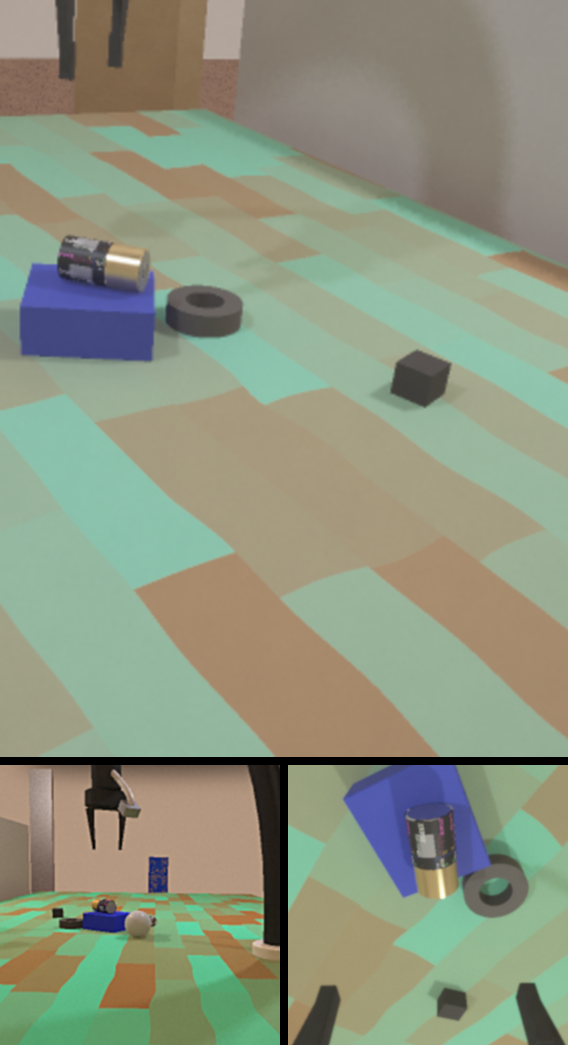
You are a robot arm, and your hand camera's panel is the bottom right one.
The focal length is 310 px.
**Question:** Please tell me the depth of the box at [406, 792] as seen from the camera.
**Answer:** ~22.1 centimetres

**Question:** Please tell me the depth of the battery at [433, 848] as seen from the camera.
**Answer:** ~21.0 centimetres

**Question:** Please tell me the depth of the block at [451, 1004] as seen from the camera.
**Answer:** ~38.8 centimetres

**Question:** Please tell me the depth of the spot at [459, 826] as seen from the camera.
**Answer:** ~23.5 centimetres

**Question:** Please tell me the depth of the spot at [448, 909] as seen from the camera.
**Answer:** ~33.0 centimetres

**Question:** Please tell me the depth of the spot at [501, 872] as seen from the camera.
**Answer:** ~28.1 centimetres

